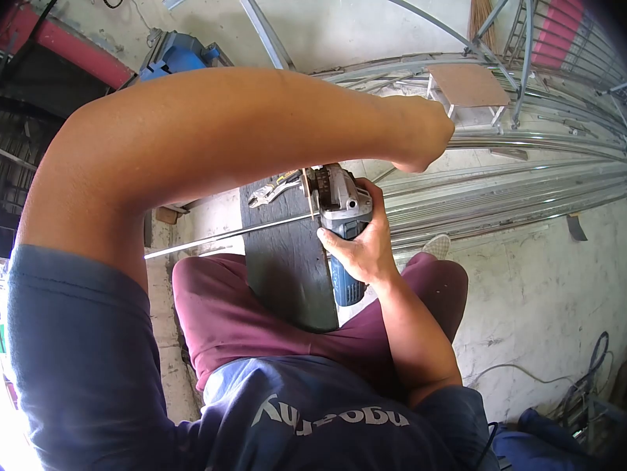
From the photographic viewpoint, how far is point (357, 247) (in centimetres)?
33.9

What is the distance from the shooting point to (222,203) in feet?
4.20

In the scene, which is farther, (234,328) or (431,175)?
(431,175)

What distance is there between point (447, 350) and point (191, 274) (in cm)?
60.0

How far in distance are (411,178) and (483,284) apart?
592 mm

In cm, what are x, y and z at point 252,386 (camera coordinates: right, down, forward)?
(-7.7, 19.5, 26.2)

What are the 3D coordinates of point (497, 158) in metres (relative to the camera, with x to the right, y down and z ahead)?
(0.976, -0.407, 0.944)

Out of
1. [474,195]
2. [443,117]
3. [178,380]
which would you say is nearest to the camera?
[443,117]

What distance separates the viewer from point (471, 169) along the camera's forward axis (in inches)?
37.95

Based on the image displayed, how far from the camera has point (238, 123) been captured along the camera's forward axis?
10.9cm

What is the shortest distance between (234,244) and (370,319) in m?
0.86

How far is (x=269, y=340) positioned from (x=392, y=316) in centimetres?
27.6

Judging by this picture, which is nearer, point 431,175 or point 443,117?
point 443,117

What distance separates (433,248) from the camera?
35.77 inches

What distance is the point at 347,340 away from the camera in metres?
0.47

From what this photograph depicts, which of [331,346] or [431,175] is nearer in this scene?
[331,346]

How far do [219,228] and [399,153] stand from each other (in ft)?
3.99

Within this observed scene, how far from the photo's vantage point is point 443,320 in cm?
41.3

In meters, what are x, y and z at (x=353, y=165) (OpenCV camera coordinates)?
(0.189, -0.329, 1.099)

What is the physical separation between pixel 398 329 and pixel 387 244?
0.14m

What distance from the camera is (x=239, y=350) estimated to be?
1.572ft

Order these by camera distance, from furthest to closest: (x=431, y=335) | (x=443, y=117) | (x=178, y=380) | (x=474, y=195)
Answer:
(x=178, y=380) → (x=474, y=195) → (x=431, y=335) → (x=443, y=117)

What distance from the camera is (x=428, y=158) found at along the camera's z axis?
22.6 centimetres
